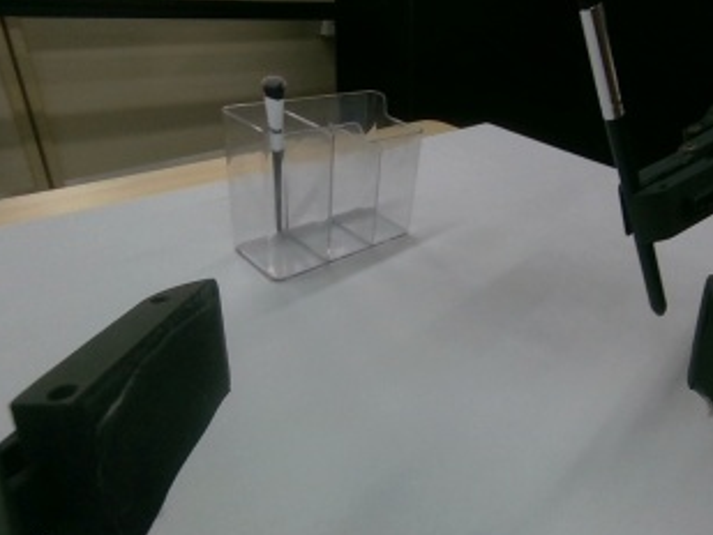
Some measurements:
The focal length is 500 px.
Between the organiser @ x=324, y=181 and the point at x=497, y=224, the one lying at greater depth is the point at x=497, y=224.
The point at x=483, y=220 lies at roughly 434 millimetres from the camera.
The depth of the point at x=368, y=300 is 325 millimetres.
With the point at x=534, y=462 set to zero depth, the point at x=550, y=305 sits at 106 millimetres.
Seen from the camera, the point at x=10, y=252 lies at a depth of 350 millimetres.
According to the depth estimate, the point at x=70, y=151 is 1396 millimetres from the camera.
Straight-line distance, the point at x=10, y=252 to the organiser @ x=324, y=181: 212 millimetres.
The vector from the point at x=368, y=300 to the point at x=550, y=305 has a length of 125 millimetres.
